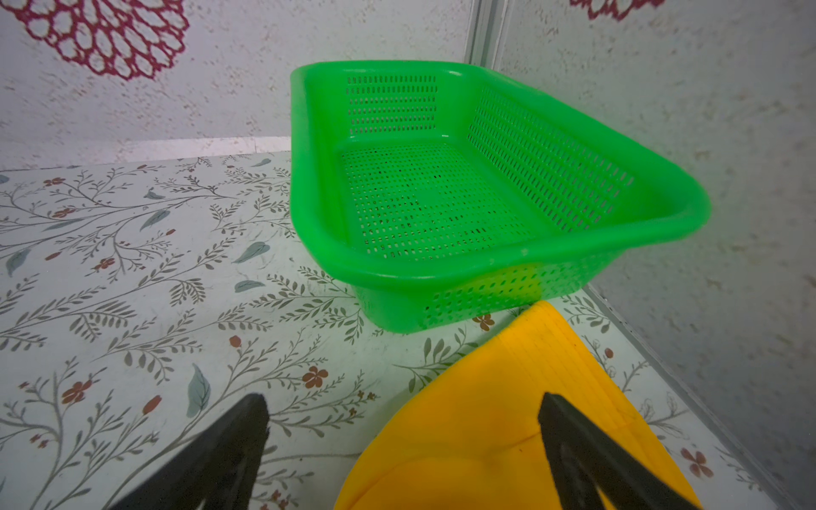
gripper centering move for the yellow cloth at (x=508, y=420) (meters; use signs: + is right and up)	[0.056, -0.060]
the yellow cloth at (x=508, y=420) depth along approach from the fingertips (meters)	0.039
